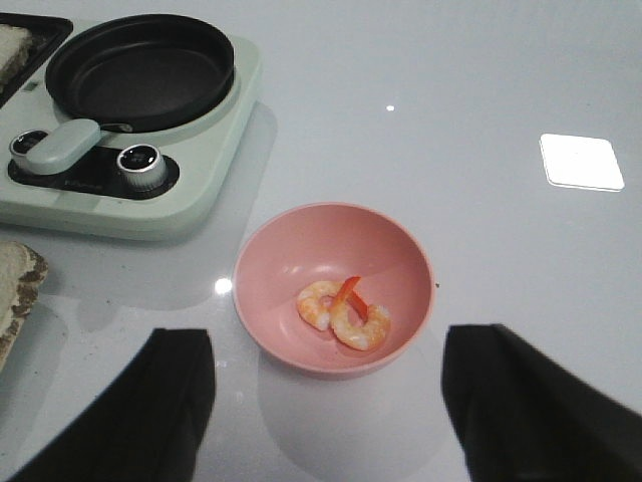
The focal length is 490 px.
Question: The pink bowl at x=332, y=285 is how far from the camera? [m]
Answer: Roughly 0.375 m.

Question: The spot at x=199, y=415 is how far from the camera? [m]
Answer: Roughly 0.095 m.

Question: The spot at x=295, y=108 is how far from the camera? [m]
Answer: Roughly 0.532 m.

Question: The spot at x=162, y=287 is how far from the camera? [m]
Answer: Roughly 0.389 m.

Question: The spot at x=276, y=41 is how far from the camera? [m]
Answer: Roughly 0.616 m.

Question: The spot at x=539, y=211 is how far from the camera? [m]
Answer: Roughly 0.440 m.

